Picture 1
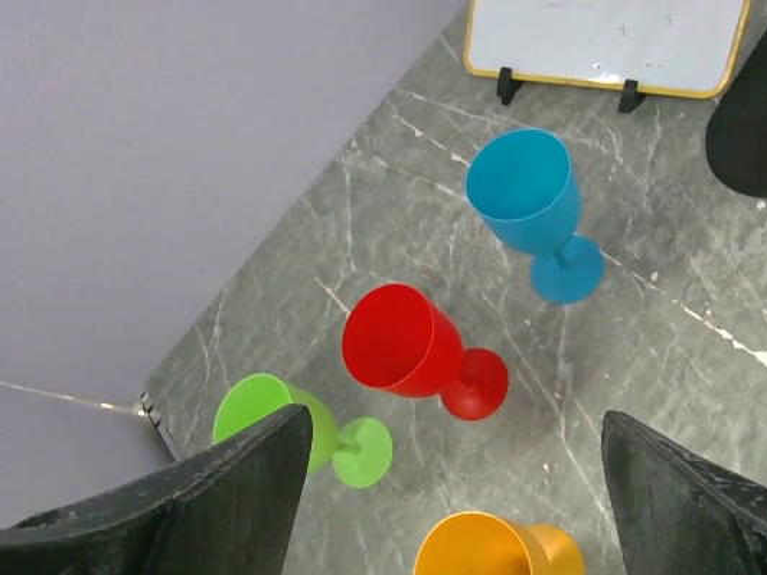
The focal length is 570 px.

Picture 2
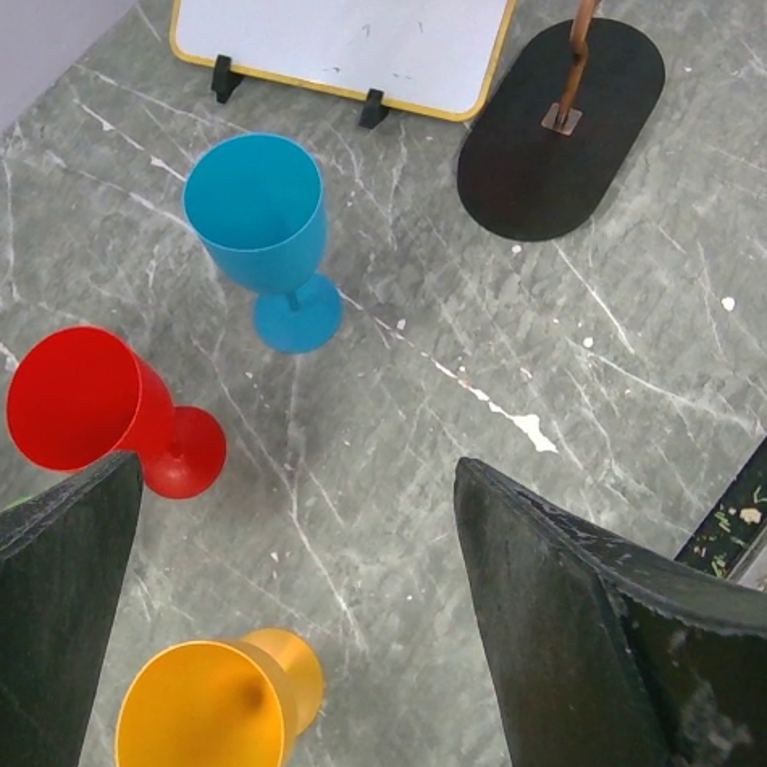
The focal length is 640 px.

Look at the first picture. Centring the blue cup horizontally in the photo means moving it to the left.
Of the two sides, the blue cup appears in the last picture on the left.
